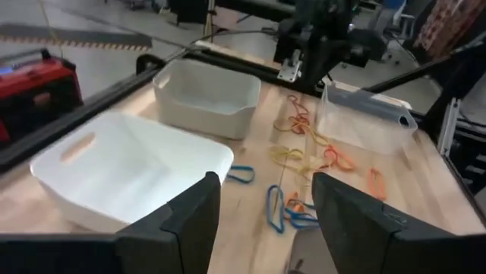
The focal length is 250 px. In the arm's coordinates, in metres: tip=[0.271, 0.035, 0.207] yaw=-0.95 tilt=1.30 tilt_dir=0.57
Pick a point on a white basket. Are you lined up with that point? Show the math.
White basket: pixel (142, 160)
Spot straight below the gripper: below the image
Offset right in the image ≈ -0.135 m
Offset up in the image ≈ 0.212 m
Image right, in the arm's axes = (cos(yaw), sin(yaw)) = (cos(-0.95), sin(-0.95)) = (0.582, -0.813)
Image up, in the arm's axes = (-sin(yaw), cos(yaw)) = (0.813, 0.582)
Move = offset right × image right + offset up × image up = -0.135 × (0.582, -0.813) + 0.212 × (0.813, 0.582) = (0.094, 0.233) m
Goal = tip + move = (0.271, 0.035) + (0.094, 0.233) = (0.365, 0.268) m
Length of the move = √(0.094² + 0.233²) = 0.251 m
Lined up (within 0.02 m)? 0.251 ≥ 0.02, so no
